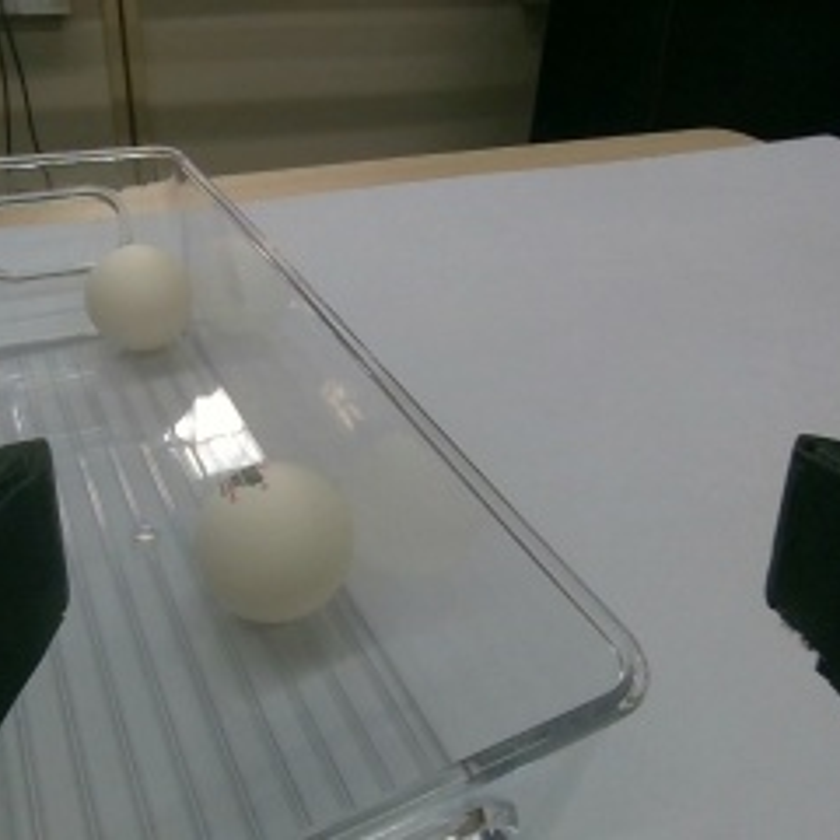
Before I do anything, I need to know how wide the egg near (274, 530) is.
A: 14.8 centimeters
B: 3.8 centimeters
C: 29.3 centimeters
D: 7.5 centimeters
B: 3.8 centimeters
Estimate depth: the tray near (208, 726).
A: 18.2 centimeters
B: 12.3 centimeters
A: 18.2 centimeters
